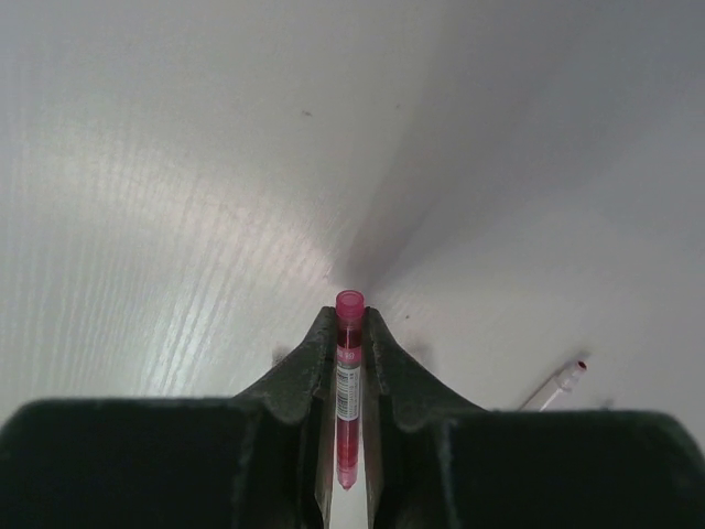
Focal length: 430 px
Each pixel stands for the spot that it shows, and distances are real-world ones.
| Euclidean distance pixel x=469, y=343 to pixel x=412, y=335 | 0.9in |
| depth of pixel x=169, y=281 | 6.3in |
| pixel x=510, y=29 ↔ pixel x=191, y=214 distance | 4.3in |
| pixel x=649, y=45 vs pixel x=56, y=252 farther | pixel x=56, y=252 |
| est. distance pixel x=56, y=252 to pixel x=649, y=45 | 7.7in |
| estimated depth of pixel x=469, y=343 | 6.8in |
